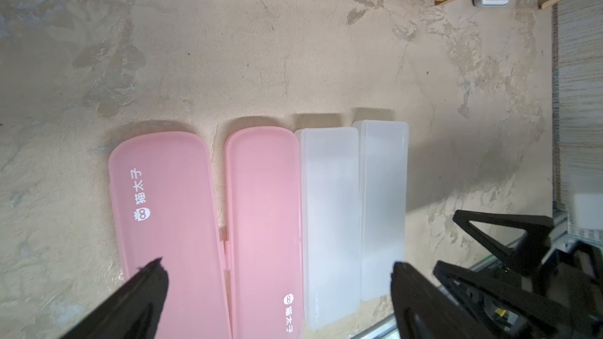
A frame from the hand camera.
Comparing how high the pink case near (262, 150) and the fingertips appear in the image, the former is higher.
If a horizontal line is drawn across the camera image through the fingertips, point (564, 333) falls below it.
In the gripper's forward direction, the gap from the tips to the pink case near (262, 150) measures 5 inches.
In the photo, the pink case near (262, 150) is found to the left of the gripper.
